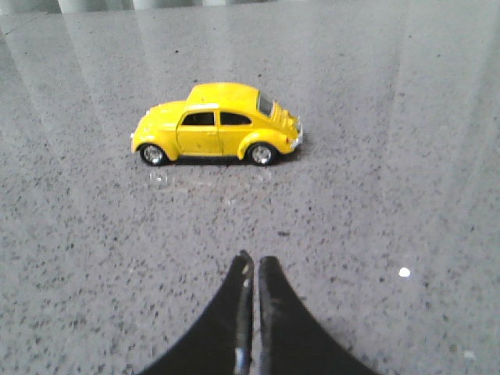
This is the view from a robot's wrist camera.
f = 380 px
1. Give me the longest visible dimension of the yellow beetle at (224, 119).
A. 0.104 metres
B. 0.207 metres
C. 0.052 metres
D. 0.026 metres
A
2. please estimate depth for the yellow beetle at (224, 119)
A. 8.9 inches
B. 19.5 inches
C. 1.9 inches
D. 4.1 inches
A
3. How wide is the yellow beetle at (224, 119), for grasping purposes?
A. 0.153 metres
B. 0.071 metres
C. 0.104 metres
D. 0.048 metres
D
